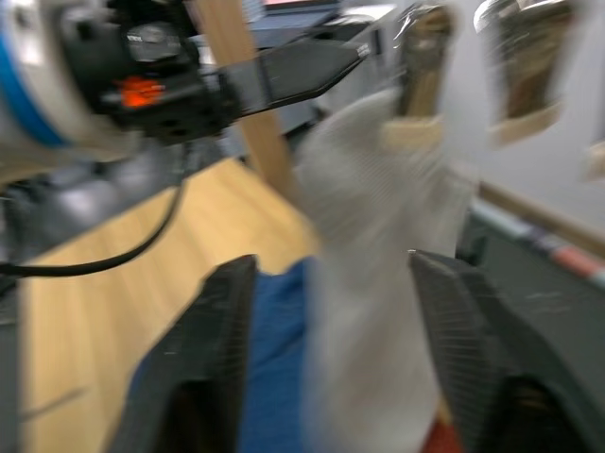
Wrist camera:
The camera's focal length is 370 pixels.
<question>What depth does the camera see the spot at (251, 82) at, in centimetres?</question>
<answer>Around 15.4 centimetres.</answer>
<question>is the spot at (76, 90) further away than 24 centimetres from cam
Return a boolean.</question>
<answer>False</answer>
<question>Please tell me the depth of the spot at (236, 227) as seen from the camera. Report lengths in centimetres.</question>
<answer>I'd estimate 45.3 centimetres.</answer>
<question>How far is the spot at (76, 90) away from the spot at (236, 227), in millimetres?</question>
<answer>My estimate is 319 millimetres.</answer>
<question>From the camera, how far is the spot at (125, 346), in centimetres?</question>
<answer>Roughly 36.4 centimetres from the viewpoint.</answer>
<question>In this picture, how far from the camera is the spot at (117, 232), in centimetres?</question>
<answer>Approximately 52.4 centimetres.</answer>
